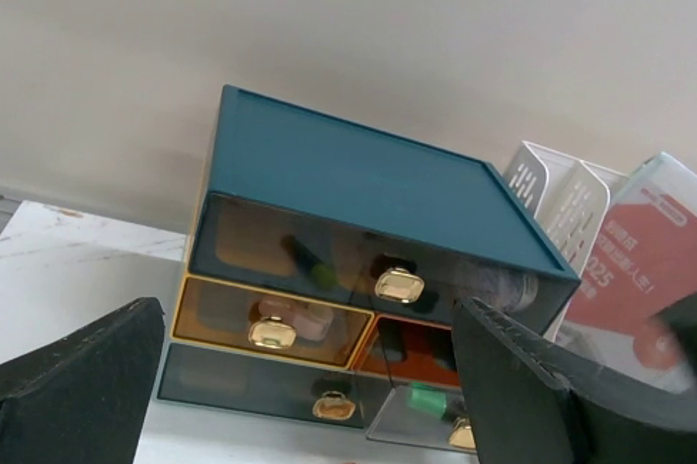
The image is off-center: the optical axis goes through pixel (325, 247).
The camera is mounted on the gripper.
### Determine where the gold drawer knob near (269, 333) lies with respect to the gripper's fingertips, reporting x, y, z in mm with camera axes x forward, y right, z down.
(315, -41, 55)

